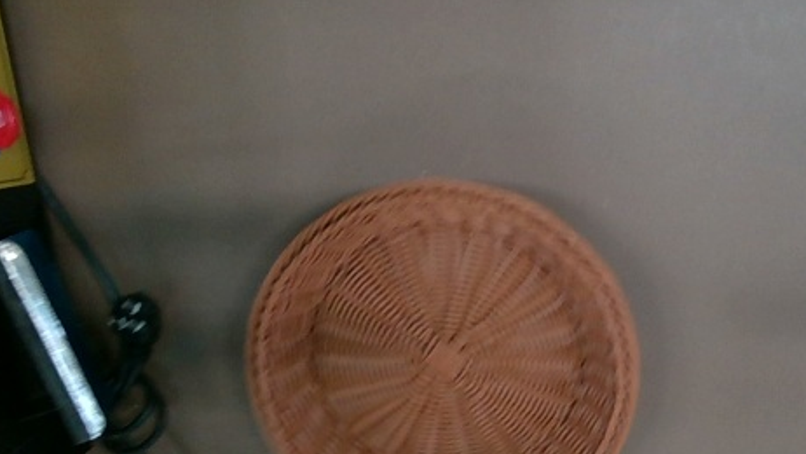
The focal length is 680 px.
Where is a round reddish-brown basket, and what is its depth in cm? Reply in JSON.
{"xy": [442, 344], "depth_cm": 53.8}
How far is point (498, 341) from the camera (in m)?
0.54
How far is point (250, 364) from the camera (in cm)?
50.7
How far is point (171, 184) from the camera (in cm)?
52.9
